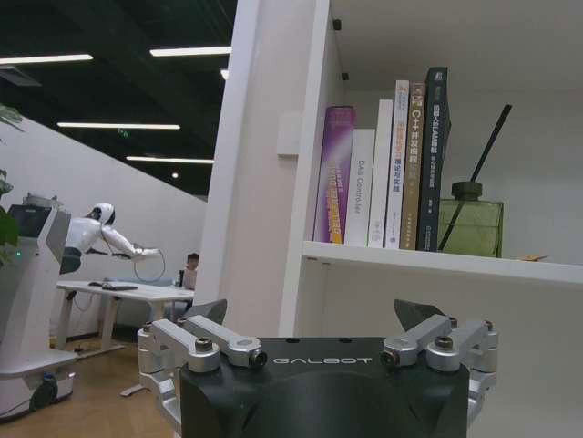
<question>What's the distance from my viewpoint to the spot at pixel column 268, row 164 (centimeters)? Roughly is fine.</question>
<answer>72 centimeters</answer>
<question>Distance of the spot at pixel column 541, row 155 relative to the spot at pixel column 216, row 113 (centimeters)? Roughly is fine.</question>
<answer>581 centimeters</answer>
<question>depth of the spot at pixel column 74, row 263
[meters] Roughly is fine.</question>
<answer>2.42 meters</answer>
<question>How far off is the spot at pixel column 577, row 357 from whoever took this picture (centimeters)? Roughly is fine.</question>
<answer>55 centimeters</answer>
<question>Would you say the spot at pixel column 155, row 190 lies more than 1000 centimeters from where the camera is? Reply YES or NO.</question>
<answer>NO</answer>
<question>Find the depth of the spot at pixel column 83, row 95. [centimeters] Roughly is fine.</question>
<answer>591 centimeters</answer>
